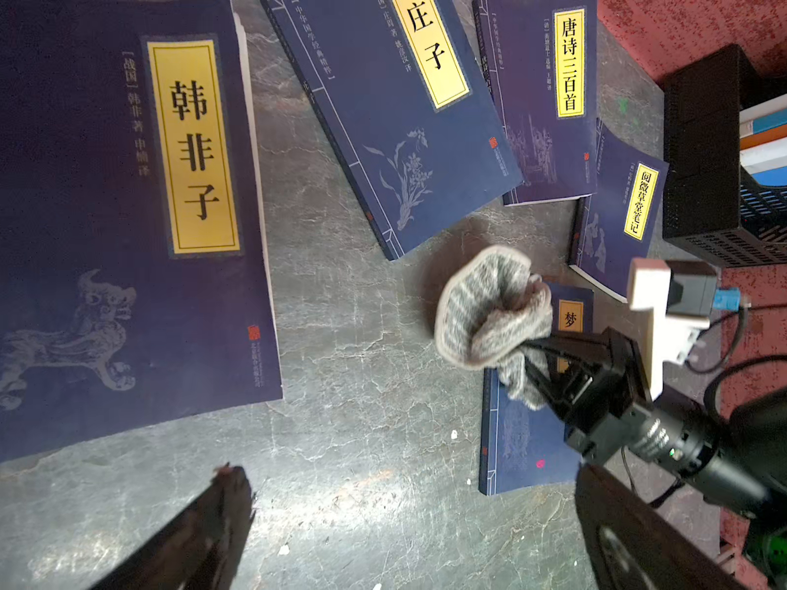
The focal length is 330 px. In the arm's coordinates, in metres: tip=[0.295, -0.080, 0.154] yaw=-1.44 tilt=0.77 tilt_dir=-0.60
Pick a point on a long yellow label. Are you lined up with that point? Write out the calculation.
Long yellow label: at (183, 64)
Going straight down, the gripper lands at: (294, 392)
Error right in the image: about -0.065 m
Error up in the image: about 0.157 m
Image right, in the arm's axes = (cos(yaw), sin(yaw)) = (cos(-1.44), sin(-1.44)) = (0.130, -0.991)
Image up, in the arm's axes = (-sin(yaw), cos(yaw)) = (0.991, 0.130)
Move = error right * image right + error up * image up = -0.065 * (0.130, -0.991) + 0.157 * (0.991, 0.130) = (0.147, 0.085) m
Target = tip + move = (0.295, -0.080) + (0.147, 0.085) = (0.442, 0.005) m
Length of the move = sqrt(0.147^2 + 0.085^2) = 0.170 m
Lined up (within 0.02 m)? 0.170 >= 0.02, so no
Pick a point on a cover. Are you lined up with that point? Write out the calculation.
Cover: at (110, 310)
Going straight down, the gripper lands at: (294, 392)
Error right in the image: about -0.089 m
Error up in the image: about 0.048 m
Image right, in the arm's axes = (cos(yaw), sin(yaw)) = (cos(-1.44), sin(-1.44)) = (0.130, -0.991)
Image up, in the arm's axes = (-sin(yaw), cos(yaw)) = (0.991, 0.130)
Move = error right * image right + error up * image up = -0.089 * (0.130, -0.991) + 0.048 * (0.991, 0.130) = (0.036, 0.094) m
Target = tip + move = (0.295, -0.080) + (0.036, 0.094) = (0.331, 0.014) m
Length of the move = sqrt(0.036^2 + 0.094^2) = 0.101 m
Lined up (within 0.02 m)? 0.101 >= 0.02, so no
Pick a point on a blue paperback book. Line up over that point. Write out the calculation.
Blue paperback book: at (527, 456)
Going straight down, the gripper lands at: (294, 392)
Error right in the image: about 0.215 m
Error up in the image: about -0.080 m
Image right, in the arm's axes = (cos(yaw), sin(yaw)) = (cos(-1.44), sin(-1.44)) = (0.130, -0.991)
Image up, in the arm's axes = (-sin(yaw), cos(yaw)) = (0.991, 0.130)
Move = error right * image right + error up * image up = 0.215 * (0.130, -0.991) + (-0.080) * (0.991, 0.130) = (-0.051, -0.223) m
Target = tip + move = (0.295, -0.080) + (-0.051, -0.223) = (0.244, -0.303) m
Length of the move = sqrt((-0.051)^2 + (-0.223)^2) = 0.229 m
Lined up already (within 0.02 m)? 0.229 >= 0.02, so no
